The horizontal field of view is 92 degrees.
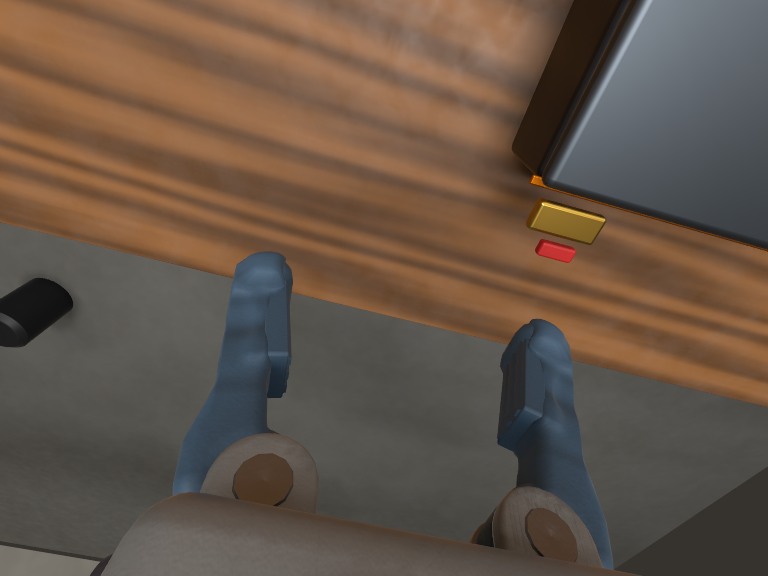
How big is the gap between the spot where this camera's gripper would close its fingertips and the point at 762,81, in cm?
24.7

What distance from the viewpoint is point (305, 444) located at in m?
2.02

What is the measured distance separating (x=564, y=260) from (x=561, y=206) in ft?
0.13

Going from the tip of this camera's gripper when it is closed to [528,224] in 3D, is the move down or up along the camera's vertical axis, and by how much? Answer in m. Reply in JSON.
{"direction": "up", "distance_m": 0.053}

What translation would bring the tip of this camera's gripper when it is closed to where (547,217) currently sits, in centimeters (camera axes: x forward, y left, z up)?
(13.1, -10.6, 5.6)

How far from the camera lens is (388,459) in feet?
6.72

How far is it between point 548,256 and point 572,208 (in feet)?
0.12

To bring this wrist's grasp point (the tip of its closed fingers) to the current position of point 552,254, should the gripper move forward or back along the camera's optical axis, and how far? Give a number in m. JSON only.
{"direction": "forward", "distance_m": 0.138}

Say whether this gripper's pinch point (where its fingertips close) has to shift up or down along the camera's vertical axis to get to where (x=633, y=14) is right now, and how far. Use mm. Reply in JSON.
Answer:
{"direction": "up", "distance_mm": 149}

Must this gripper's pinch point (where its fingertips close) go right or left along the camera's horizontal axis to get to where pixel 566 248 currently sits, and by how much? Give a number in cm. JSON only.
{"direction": "right", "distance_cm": 12.2}

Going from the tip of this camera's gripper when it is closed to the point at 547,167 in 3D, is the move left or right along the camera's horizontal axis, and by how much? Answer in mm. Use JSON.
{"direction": "right", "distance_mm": 100}

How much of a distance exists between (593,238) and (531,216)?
4.7 cm

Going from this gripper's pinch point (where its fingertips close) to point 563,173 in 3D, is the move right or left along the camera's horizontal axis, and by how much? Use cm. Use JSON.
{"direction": "right", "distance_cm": 10.8}

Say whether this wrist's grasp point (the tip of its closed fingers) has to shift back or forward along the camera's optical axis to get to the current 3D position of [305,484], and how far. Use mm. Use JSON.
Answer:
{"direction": "back", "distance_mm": 62}

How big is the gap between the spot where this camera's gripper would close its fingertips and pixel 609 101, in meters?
0.19

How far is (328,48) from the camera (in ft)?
0.97

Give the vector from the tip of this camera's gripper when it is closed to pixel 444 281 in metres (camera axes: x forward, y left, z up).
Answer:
(0.284, -0.060, 0.015)

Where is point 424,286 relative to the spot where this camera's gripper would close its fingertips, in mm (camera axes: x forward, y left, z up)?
(289, -39, 10)

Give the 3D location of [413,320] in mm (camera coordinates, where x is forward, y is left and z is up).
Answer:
(438, -35, -39)

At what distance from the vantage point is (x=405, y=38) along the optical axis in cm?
28.8
